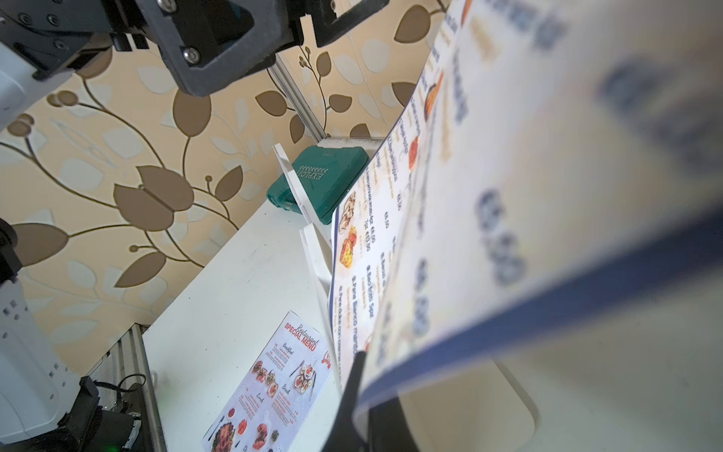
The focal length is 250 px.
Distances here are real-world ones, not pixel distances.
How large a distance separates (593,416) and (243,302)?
1.807 ft

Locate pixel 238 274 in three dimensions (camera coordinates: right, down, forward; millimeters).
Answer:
(-308, 118, 602)

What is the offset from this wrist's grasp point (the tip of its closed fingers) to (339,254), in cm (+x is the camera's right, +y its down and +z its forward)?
(-2.1, -2.8, 9.0)

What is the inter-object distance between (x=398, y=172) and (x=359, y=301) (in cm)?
7.4

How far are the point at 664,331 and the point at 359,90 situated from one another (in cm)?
65.9

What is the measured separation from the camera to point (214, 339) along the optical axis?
1.634 ft

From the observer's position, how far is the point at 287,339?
16.52 inches

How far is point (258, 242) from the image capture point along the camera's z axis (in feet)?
2.121

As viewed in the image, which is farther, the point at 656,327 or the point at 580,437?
the point at 656,327

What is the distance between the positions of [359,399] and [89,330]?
2.886 ft

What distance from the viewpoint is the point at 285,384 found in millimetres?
372

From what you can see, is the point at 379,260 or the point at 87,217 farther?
the point at 87,217

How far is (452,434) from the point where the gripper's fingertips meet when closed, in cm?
23.7

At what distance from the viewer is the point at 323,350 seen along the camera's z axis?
0.378 m

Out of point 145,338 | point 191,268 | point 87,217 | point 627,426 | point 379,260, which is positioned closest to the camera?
point 379,260

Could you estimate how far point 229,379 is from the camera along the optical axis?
0.423 meters

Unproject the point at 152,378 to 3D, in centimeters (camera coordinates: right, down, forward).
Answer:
(-43.5, 29.6, 50.9)

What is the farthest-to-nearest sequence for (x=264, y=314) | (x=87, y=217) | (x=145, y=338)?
(x=145, y=338) → (x=87, y=217) → (x=264, y=314)

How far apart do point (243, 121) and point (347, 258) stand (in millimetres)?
730

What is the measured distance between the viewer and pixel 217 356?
0.469 metres

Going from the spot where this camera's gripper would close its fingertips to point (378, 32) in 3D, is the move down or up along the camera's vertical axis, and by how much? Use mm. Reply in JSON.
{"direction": "up", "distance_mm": 408}

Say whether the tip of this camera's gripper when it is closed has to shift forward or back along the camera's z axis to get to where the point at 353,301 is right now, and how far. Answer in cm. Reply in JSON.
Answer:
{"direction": "forward", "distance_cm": 5.0}

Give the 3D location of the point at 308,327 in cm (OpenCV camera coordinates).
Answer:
(-9.6, 16.2, 41.6)

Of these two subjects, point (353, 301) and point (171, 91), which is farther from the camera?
point (171, 91)

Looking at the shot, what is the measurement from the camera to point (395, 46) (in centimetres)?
51.4

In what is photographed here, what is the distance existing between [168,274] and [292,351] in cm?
52.4

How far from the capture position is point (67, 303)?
1.876ft
